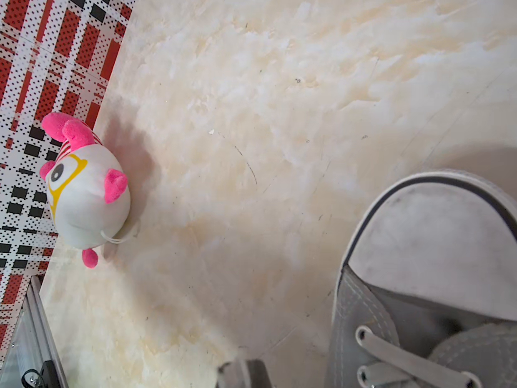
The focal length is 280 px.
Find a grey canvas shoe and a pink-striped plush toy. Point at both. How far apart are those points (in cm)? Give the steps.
Grey canvas shoe: pixel (443, 325), depth ≈ 11.1 cm
Pink-striped plush toy: pixel (86, 190), depth ≈ 31.5 cm
Gap in the image plane ≈ 26.3 cm
Depth gap = 31.5 − 11.1 = 20.4 cm
Total distance = √(gap in the image plane² + depth gap²) = √(26.3² + 20.4²) = 33.3 cm
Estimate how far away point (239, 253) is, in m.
0.238
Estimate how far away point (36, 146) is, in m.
0.525
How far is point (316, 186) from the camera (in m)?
0.201
